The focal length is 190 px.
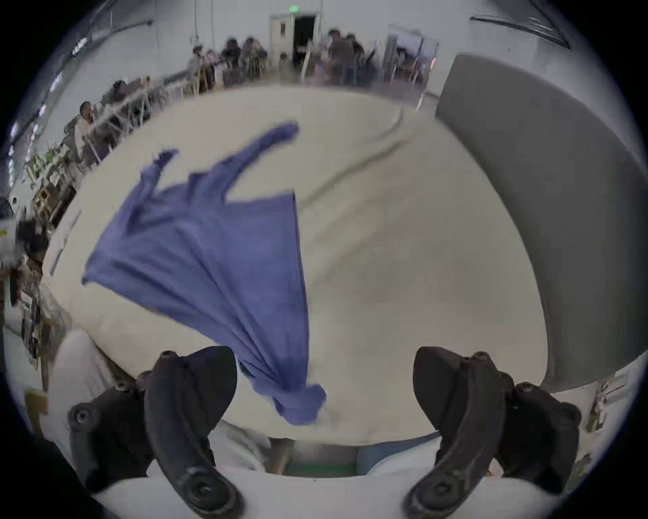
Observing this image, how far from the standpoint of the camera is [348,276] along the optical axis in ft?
0.97

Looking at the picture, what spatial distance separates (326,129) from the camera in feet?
1.81

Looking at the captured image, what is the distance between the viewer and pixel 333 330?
256mm

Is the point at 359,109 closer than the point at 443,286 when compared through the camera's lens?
No

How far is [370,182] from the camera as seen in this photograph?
0.42 meters

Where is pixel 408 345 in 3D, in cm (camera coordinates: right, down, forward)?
(13.1, 13.2, 26.0)

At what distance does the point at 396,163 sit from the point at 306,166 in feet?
0.85

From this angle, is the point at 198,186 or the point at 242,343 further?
the point at 198,186

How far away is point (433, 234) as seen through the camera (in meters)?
0.36

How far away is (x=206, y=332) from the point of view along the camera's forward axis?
238 mm

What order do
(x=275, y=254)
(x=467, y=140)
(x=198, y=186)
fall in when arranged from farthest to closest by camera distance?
1. (x=467, y=140)
2. (x=198, y=186)
3. (x=275, y=254)

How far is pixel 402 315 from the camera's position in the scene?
0.28 m

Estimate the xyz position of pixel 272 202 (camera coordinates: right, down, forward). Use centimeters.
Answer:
(-10.1, -11.2, 35.7)

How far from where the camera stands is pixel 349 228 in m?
0.34

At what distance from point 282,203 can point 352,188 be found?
15.4 cm

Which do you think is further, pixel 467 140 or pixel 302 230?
pixel 467 140

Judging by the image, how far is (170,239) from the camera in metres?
0.30

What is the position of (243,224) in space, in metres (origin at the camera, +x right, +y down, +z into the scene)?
(-0.147, -0.064, 0.325)

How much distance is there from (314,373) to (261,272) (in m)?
0.17

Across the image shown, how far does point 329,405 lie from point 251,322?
0.526ft

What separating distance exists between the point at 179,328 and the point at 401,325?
1.147ft

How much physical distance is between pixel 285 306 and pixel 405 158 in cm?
53.6

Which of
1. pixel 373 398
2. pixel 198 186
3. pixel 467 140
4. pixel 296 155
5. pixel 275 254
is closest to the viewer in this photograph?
pixel 373 398
